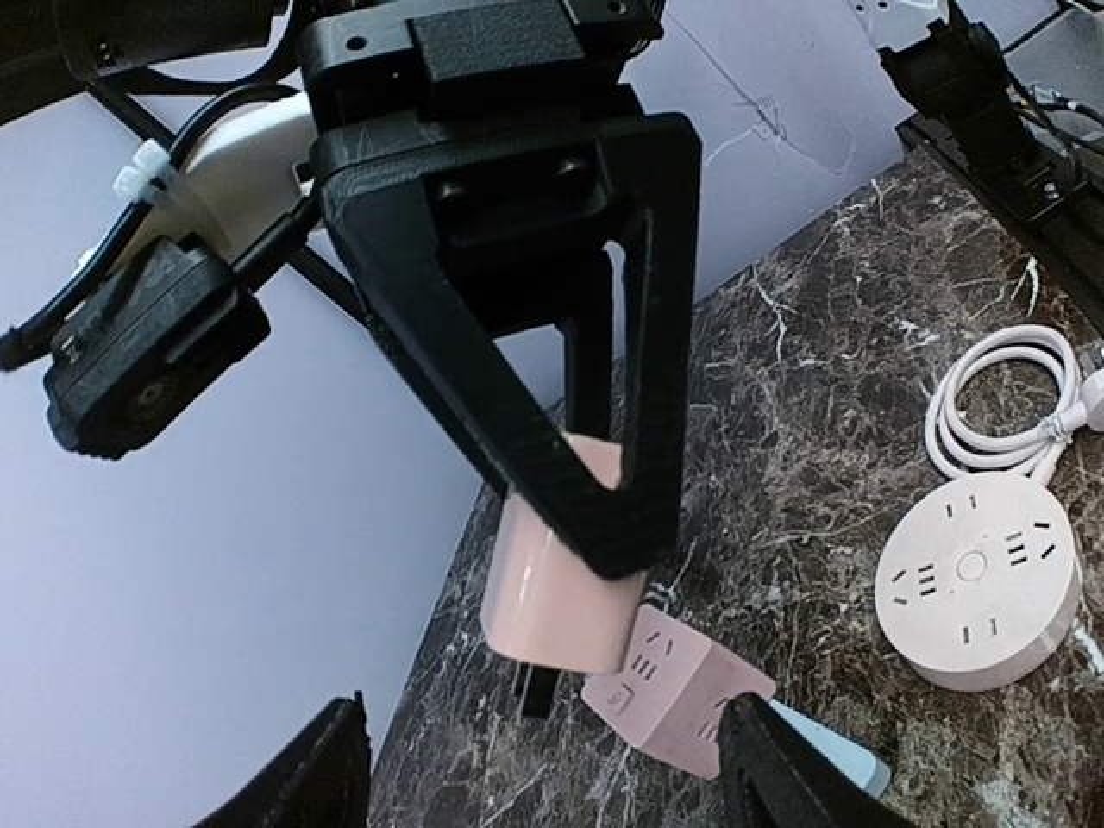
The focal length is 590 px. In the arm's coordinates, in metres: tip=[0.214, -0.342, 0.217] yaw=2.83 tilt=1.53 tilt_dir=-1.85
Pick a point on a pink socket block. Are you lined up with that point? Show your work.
Pink socket block: at (664, 702)
Where the gripper would land if it went straight down: below the picture
Gap right in the picture ≈ -0.055 m
Gap up in the picture ≈ 0.092 m
Picture right, in the arm's axes = (cos(yaw), sin(yaw)) = (cos(2.83), sin(2.83)) = (-0.952, 0.307)
Picture up, in the arm's axes = (-sin(yaw), cos(yaw)) = (-0.307, -0.952)
Move = gap right × picture right + gap up × picture up = -0.055 × (-0.952, 0.307) + 0.092 × (-0.307, -0.952) = (0.024, -0.104) m
New position = tip + move = (0.214, -0.342) + (0.024, -0.104) = (0.238, -0.446) m
Distance to move = √(0.024² + (-0.104)²) = 0.107 m
Lined up (within 0.02 m)? 0.107 ≥ 0.02, so no
